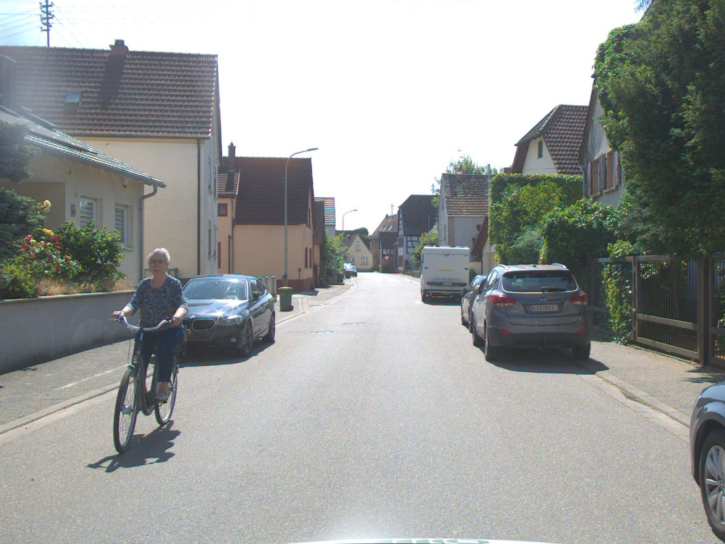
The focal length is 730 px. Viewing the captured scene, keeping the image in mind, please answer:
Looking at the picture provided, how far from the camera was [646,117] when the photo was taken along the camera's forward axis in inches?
415

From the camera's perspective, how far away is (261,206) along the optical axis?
49915 mm

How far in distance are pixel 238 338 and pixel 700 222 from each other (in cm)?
818

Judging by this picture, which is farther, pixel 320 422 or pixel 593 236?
pixel 593 236

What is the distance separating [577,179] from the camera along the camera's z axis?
31881 millimetres

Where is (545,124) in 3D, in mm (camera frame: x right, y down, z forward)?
(9561, -7337, 37805)

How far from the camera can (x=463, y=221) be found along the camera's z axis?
65.5 metres

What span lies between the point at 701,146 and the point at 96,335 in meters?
11.8

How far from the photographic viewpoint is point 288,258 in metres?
49.4

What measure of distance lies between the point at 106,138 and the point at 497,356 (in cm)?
2154

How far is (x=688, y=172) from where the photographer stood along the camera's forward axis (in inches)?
391

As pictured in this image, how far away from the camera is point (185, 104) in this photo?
3112cm

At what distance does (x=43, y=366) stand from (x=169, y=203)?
59.2ft

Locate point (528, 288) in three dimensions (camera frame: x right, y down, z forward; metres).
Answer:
(2.82, 0.27, 12.31)

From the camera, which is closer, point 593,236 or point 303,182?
point 593,236

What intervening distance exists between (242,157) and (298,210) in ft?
19.7

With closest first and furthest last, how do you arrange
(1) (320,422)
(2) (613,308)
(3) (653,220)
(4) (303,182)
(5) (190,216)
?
(1) (320,422), (3) (653,220), (2) (613,308), (5) (190,216), (4) (303,182)

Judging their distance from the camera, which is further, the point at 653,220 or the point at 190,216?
the point at 190,216

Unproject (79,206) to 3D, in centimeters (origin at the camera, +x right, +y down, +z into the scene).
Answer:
(-756, -169, 1991)

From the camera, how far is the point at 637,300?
14.8m

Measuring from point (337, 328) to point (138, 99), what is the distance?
15.9 meters

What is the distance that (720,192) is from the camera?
9445 millimetres

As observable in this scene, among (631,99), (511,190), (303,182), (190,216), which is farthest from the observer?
(303,182)
